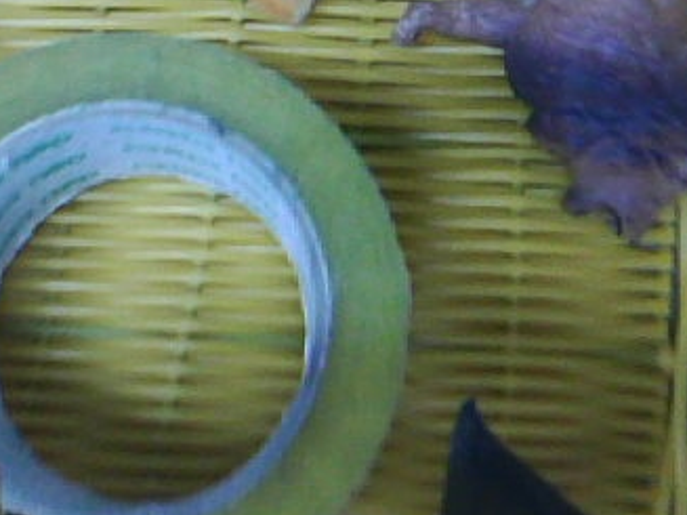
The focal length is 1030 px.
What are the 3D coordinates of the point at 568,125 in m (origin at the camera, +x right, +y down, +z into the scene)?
(0.048, -0.029, 0.234)

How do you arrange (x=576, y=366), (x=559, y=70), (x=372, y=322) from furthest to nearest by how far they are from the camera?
(x=576, y=366)
(x=559, y=70)
(x=372, y=322)

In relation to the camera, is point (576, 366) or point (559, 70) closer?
point (559, 70)

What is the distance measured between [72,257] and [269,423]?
0.205 feet

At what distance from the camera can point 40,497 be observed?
19.4cm

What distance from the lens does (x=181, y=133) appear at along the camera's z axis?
8.09 inches

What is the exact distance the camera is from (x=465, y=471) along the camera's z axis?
4.21 inches

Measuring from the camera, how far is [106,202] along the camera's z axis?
0.250 m

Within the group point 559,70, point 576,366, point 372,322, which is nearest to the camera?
point 372,322

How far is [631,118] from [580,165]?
0.048 feet

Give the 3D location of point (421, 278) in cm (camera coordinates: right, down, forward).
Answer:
(1.8, 0.5, 25.4)

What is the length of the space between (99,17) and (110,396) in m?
0.095

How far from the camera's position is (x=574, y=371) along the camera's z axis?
0.253 meters

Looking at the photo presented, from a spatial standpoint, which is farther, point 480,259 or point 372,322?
point 480,259

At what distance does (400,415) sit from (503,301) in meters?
0.037

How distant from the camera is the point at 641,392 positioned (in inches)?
10.01

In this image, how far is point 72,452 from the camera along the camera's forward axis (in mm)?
239

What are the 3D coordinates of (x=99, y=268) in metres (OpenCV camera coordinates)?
(-0.059, 0.003, 0.248)

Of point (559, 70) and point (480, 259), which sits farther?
point (480, 259)

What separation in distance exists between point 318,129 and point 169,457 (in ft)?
0.293

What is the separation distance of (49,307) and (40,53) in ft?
0.226

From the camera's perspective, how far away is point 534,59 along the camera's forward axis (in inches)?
9.24

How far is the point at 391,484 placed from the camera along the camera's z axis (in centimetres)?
24.5
